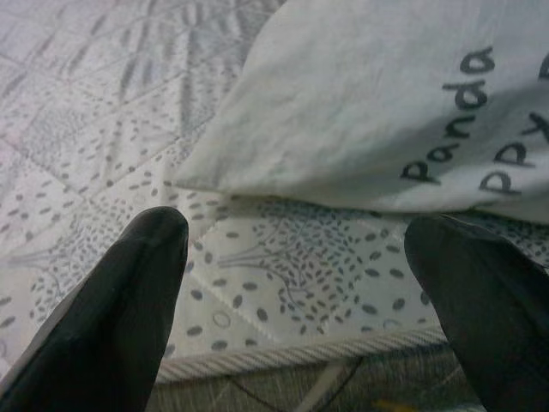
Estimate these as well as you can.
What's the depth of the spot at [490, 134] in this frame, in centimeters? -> I'd say 18.7 centimeters.
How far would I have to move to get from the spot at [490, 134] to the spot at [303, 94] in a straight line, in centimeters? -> Around 10.5 centimeters, point to point.
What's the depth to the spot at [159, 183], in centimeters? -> It's 27.7 centimeters away.
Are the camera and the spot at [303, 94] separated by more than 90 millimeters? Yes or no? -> yes
